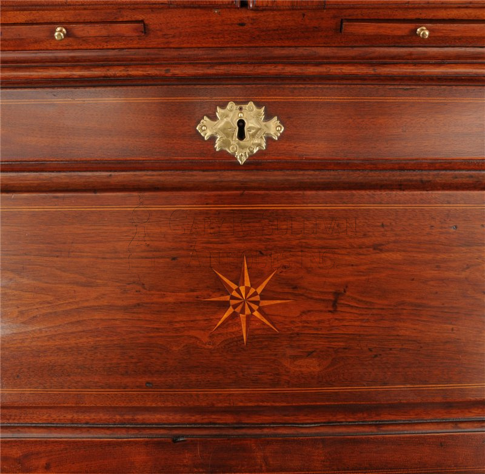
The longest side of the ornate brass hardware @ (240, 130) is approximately 8.5 cm.
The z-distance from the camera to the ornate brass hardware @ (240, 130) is 51.7 cm.
